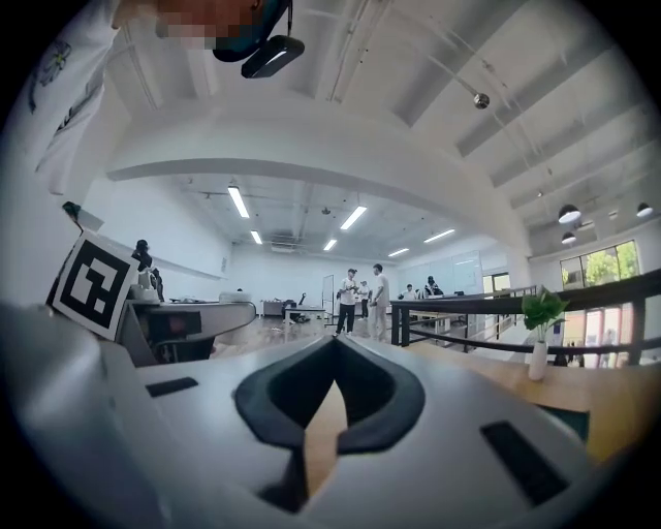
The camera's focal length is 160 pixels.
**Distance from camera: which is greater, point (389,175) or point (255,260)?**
point (255,260)

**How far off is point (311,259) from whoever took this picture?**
5.94 m

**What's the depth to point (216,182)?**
2.67 m

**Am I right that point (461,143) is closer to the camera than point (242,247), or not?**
yes

